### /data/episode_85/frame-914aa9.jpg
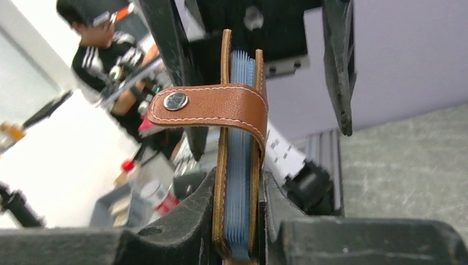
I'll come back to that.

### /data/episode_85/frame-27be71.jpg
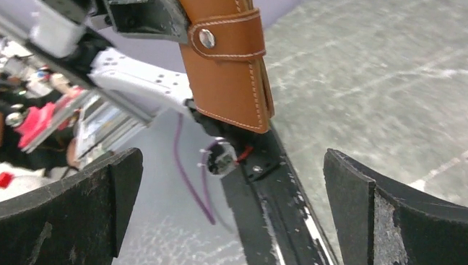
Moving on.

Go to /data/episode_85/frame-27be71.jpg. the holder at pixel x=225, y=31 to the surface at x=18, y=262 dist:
0.115 m
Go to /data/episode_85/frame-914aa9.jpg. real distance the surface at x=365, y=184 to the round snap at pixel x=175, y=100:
0.615 m
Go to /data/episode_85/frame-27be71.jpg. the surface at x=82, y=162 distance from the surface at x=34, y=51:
0.539 m
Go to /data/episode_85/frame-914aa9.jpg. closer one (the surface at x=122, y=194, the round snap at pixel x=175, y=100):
the round snap at pixel x=175, y=100
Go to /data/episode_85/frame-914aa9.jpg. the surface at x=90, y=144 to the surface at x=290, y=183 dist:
2.719 m
